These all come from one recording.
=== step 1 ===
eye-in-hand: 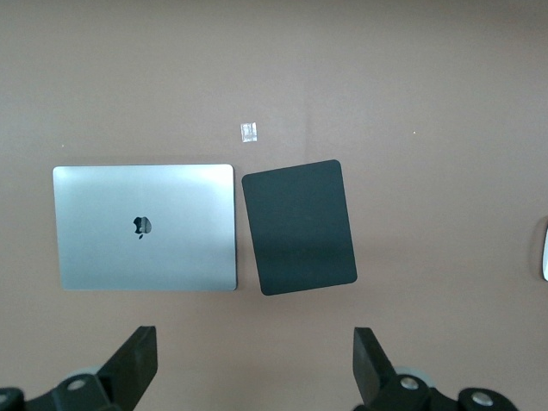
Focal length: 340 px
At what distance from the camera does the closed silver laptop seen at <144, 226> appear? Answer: 55.3 centimeters
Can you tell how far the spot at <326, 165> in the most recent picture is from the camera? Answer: 54.1 centimeters
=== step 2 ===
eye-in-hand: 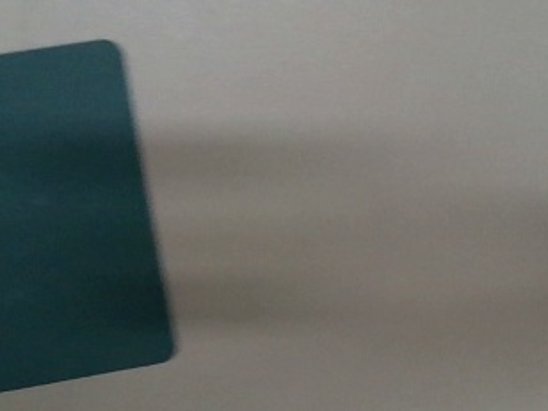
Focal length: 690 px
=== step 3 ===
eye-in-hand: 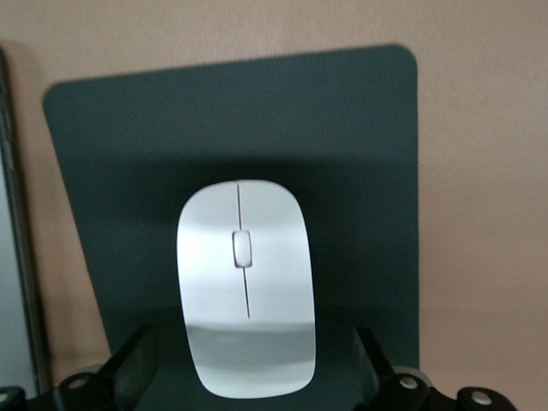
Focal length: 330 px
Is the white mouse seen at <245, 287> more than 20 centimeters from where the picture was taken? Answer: no
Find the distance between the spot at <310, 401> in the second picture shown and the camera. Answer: 47.8 centimeters
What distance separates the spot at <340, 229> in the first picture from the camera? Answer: 55.0 centimeters
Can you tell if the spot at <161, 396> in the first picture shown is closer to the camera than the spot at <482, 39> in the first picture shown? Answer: no
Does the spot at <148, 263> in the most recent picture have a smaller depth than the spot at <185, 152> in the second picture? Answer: yes
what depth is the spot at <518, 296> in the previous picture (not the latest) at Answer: 48.5 centimeters
